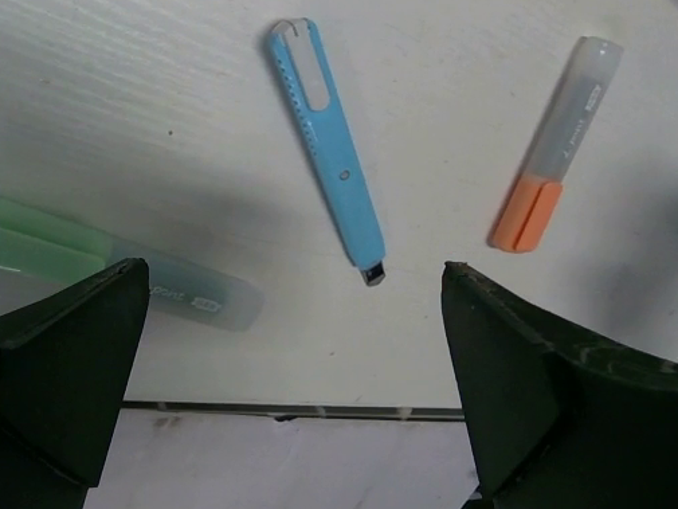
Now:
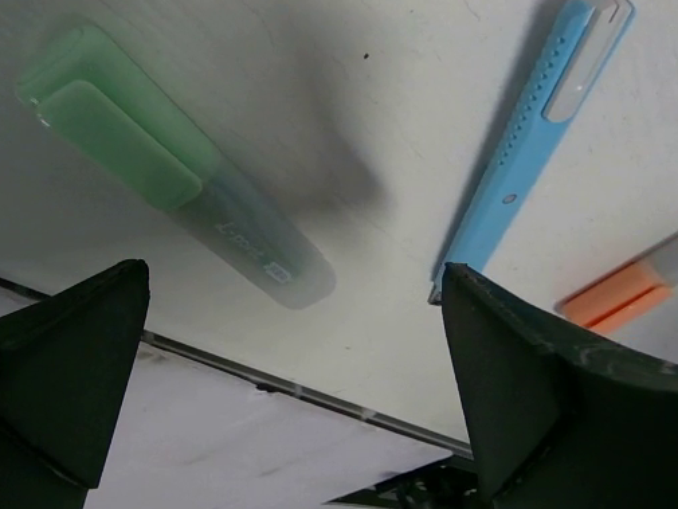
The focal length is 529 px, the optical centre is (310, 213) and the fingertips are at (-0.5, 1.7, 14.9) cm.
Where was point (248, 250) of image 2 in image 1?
[170, 296]
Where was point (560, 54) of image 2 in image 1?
[285, 69]
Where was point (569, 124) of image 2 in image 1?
[340, 105]
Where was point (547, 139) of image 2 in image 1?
[331, 122]
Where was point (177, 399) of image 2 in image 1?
[216, 455]
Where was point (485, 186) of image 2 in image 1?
[320, 174]
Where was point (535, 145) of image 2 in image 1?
[326, 130]
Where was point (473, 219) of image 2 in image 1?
[334, 202]
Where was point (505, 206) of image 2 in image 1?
[347, 181]
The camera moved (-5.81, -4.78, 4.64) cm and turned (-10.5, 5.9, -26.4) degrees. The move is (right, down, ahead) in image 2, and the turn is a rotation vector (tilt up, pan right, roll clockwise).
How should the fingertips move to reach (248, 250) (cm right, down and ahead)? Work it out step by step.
Match in image 1: (170, 296)
Lens distortion: small
Corrected for the turn = (170, 296) rotated by (10.5, -5.9, 26.4) degrees = (111, 117)
Shift in x = 111 − 248 = -137 px
Pixels from centre = 111 − 310 = -199 px
Depth = (focal length × move right − pixels from centre × move ahead) / shift = (529 × (-5.81) − (-199) × 4.64) / (-137) = (-3073.49 − (-923.36)) / (-137) = -2150.13 / (-137) = 15.7 cm
Right of the camera = (x − centre x) × depth / focal length = (248 − 310) × 15.7 / 529 = -1.8 cm
Down from the camera = (y − centre y) × depth / focal length = (250 − 213) × 15.7 / 529 = 1.1 cm
From the fingertips = (right, down, depth) − fingertips = (-1.8, 1.1, 15.7) − (-0.5, 1.7, 14.9) = (-1.3, -0.6, 0.8) cm
Would the fingertips close on that exact spot? maybe
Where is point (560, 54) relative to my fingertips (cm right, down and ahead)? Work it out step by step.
Match in image 1: (285, 69)
Lens distortion: small
Corrected for the turn = (285, 69) rotated by (10.5, -5.9, 26.4) degrees = (323, -48)
Shift in x = 323 − 560 = -237 px
Pixels from centre = 323 − 310 = 13 px
Depth = (focal length × move right − pixels from centre × move ahead) / shift = (529 × (-5.81) − 13 × 4.64) / (-237) = (-3073.49 − 60.32) / (-237) = -3133.81 / (-237) = 13.2 cm
Right of the camera = (x − centre x) × depth / focal length = (560 − 310) × 13.2 / 529 = 6.2 cm
Down from the camera = (y − centre y) × depth / focal length = (54 − 213) × 13.2 / 529 = -4.0 cm
From the fingertips = (right, down, depth) − fingertips = (6.2, -4.0, 13.2) − (-0.5, 1.7, 14.9) = (6.7, -5.7, -1.7) cm
Would the fingertips close on that exact spot? no
